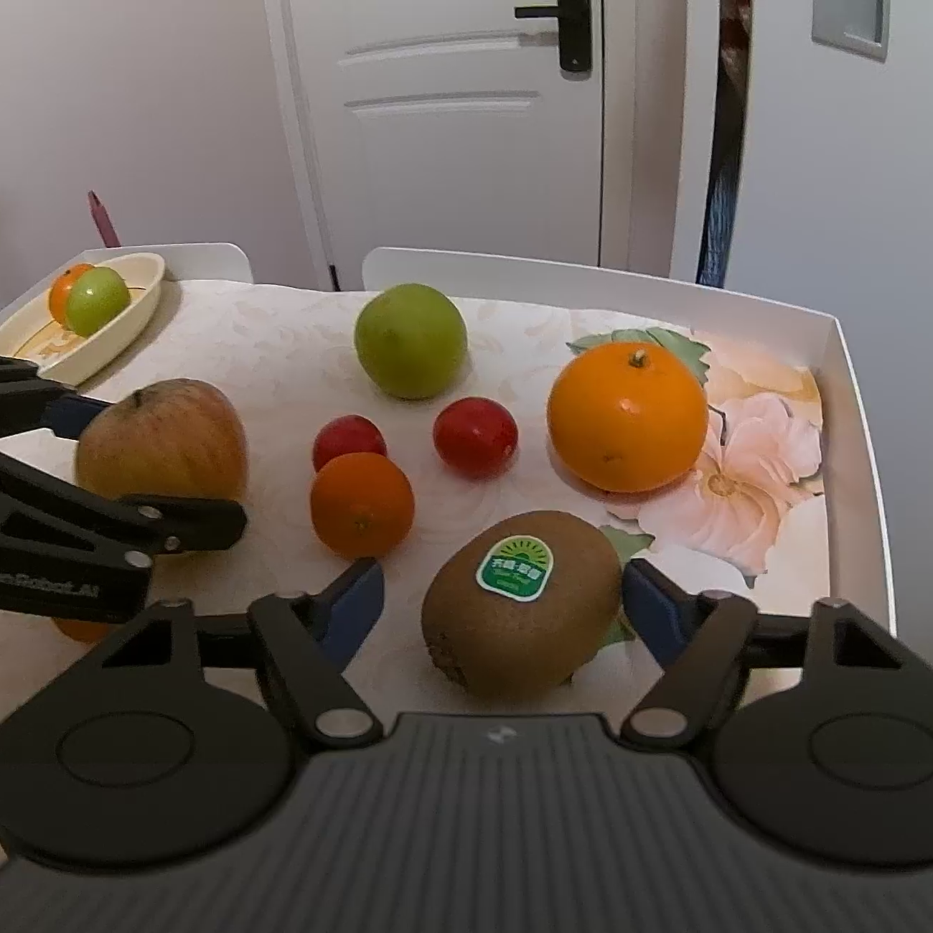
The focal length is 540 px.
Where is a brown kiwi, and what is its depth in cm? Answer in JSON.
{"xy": [502, 646], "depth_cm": 12.6}
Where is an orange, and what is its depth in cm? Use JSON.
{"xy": [626, 406], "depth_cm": 17.7}
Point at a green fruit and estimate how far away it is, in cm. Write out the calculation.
Position in the image: (410, 335)
Edge pixels: (410, 284), (410, 398)
Apparent size = 398 - 284 = 114 px
True size ≈ 5.2 cm
Distance from the camera = focal length * true size / apparent size = 540 * 5.2 / 114 = 24.6 cm
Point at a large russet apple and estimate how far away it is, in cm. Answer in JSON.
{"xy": [175, 435], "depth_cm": 15.6}
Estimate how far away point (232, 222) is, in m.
1.105
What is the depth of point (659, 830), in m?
0.039
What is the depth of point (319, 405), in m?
0.252
